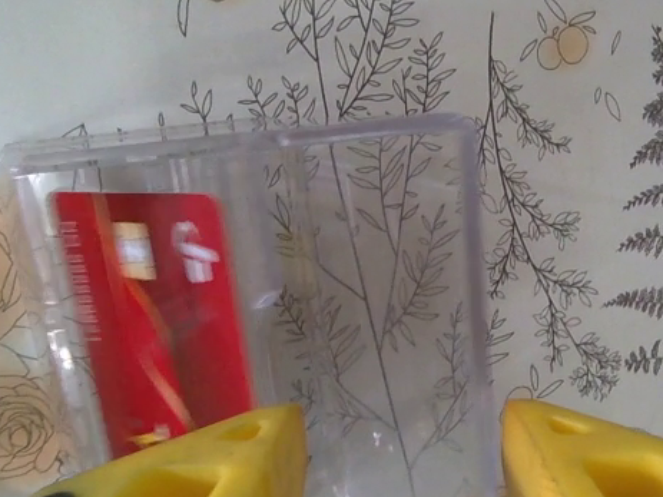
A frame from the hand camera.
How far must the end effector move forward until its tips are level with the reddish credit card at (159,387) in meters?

0.015 m

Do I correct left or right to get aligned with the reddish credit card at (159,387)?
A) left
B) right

A

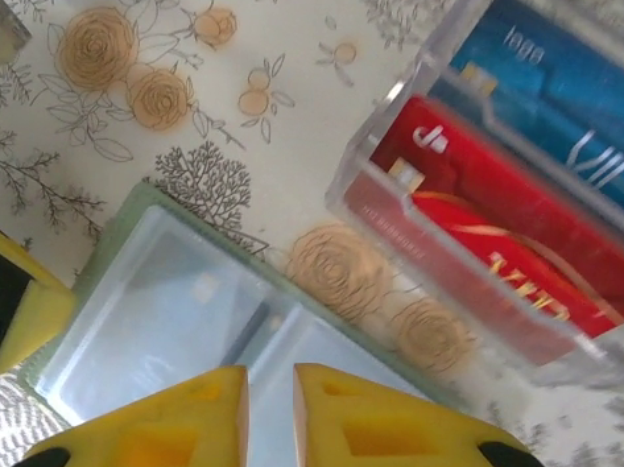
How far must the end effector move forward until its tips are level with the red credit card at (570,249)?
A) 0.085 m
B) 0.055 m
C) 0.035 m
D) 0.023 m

B

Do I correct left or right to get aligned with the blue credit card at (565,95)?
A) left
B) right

B

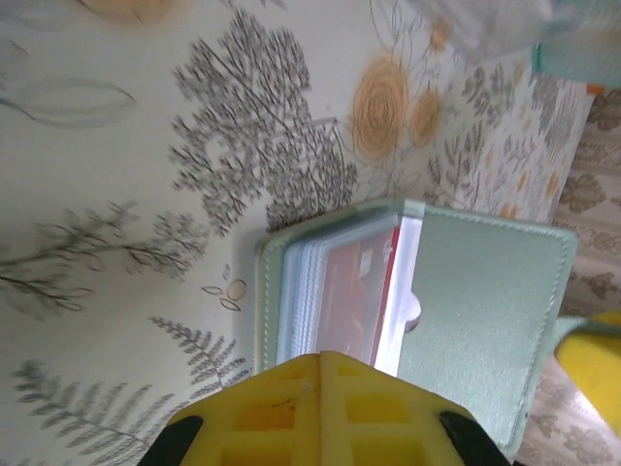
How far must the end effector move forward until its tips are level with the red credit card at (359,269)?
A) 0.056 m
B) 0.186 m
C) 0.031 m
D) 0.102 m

A

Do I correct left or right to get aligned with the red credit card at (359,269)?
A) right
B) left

A

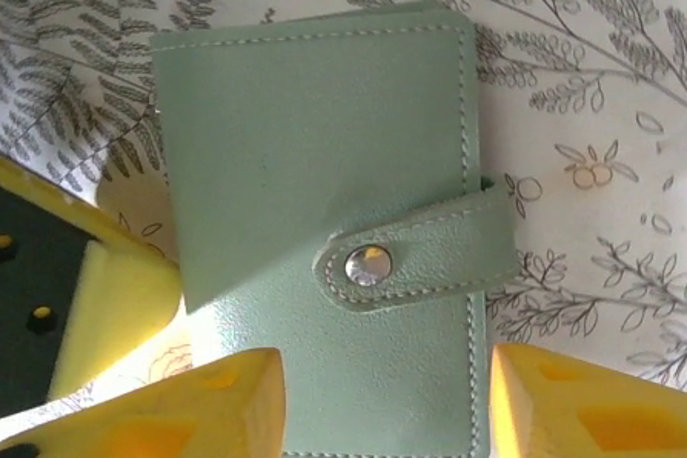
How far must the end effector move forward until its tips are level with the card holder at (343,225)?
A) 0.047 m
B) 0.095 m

A

